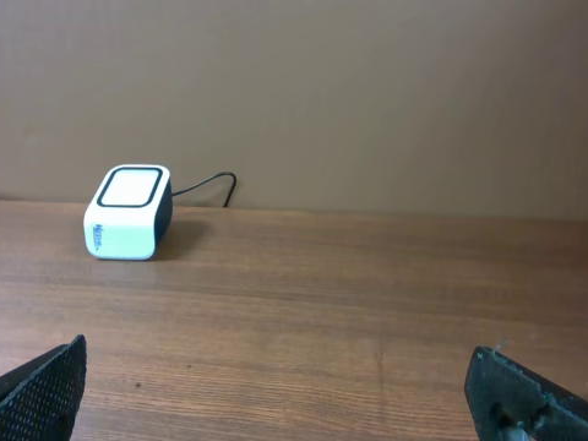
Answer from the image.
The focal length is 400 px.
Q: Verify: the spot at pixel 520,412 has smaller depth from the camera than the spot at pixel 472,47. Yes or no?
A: yes
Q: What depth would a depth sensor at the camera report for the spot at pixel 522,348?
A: around 368 mm
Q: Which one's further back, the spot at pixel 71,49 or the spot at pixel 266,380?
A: the spot at pixel 71,49
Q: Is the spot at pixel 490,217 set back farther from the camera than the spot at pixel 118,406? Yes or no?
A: yes
